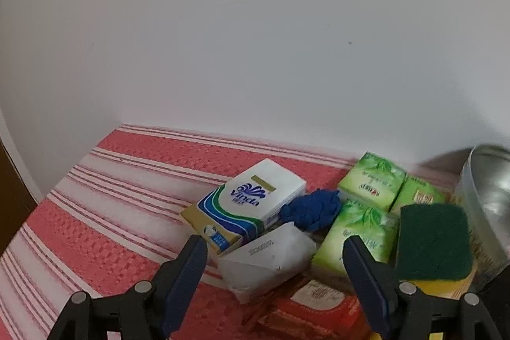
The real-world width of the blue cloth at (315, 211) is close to 31 millimetres.
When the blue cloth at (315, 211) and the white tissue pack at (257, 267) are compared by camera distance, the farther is the blue cloth.
